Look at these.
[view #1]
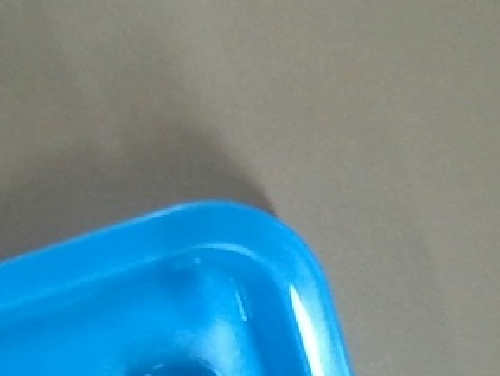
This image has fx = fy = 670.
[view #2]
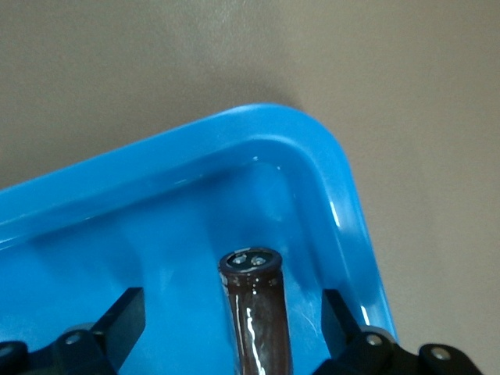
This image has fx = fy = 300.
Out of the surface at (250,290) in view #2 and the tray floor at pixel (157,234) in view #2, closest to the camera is the surface at (250,290) in view #2.
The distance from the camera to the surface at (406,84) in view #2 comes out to 0.144 meters.
